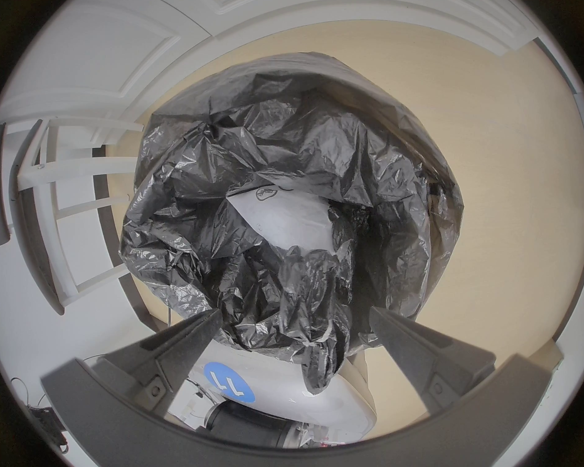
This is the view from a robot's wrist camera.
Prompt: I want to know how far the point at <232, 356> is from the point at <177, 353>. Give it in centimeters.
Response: That's roughly 20.0 cm.

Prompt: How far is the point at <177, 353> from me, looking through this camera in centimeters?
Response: Close to 4.6 cm.

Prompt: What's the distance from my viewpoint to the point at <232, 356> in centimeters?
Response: The camera is 19.1 cm from the point at <232, 356>.

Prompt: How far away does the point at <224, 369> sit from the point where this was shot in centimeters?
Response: Looks like 18.2 cm.

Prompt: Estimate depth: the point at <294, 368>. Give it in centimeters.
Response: 17.6 cm or so.

